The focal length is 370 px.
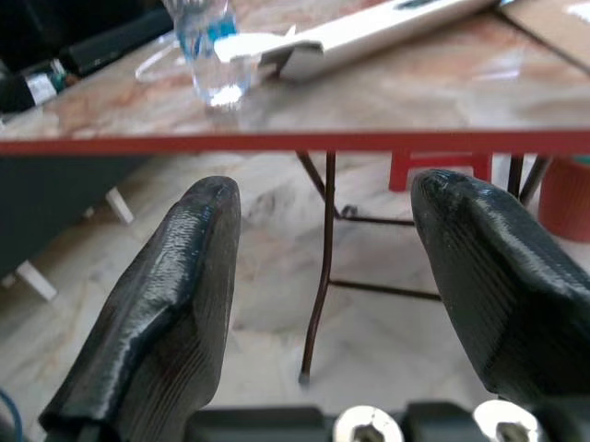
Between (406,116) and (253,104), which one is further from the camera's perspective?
(253,104)

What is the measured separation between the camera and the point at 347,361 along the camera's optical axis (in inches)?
35.20

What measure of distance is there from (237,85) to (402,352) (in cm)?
77.8

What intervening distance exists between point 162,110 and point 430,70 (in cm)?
26.5

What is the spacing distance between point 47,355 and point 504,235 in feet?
4.31

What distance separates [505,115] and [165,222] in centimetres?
22.9

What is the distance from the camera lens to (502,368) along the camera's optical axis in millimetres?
64

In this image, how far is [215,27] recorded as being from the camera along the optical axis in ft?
0.96

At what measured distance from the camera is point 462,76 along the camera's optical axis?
27.2 cm

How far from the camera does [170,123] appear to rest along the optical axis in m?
0.36

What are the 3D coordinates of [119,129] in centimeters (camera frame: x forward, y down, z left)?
(37.8, -9.3, 17.9)

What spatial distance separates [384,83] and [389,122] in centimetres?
6.1

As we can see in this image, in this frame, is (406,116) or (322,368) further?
(322,368)

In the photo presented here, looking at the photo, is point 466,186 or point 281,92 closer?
point 466,186

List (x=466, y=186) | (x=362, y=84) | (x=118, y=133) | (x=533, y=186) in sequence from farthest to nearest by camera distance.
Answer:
(x=533, y=186) > (x=118, y=133) > (x=362, y=84) > (x=466, y=186)

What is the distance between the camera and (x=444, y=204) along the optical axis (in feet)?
0.26

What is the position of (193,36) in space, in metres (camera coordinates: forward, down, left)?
(0.291, -0.145, 0.080)

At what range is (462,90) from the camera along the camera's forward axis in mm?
258

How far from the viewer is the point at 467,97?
250mm

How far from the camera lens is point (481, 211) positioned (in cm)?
6.6

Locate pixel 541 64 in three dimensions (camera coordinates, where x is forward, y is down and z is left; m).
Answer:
(0.263, -0.112, -0.176)

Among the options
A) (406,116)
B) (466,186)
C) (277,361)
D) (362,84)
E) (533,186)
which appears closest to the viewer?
(466,186)

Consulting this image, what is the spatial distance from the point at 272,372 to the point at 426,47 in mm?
806
